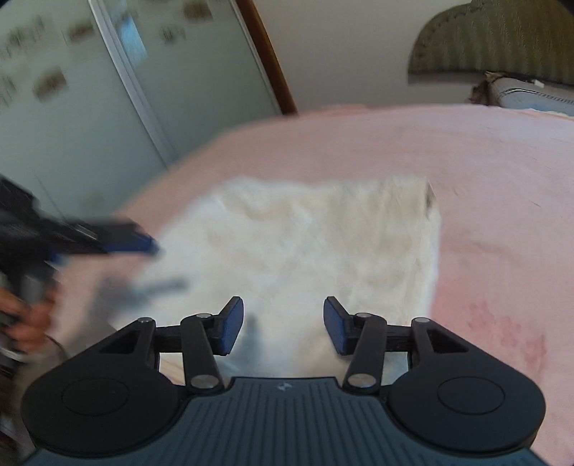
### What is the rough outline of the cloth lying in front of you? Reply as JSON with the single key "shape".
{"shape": "rectangular"}

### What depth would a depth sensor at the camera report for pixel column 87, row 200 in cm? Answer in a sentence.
The estimated depth of pixel column 87, row 200 from the camera is 73 centimeters.

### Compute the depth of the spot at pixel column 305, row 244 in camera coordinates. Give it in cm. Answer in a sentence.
From the lens, the spot at pixel column 305, row 244 is about 22 centimeters away.

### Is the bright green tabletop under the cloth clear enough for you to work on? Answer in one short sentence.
The tabletop is pink, not bright green, and there is clear space on it to the right of the cloth.

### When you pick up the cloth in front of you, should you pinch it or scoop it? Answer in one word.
Pinch

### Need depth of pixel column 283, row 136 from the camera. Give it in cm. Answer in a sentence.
The camera sees pixel column 283, row 136 at a depth of 56 centimeters.

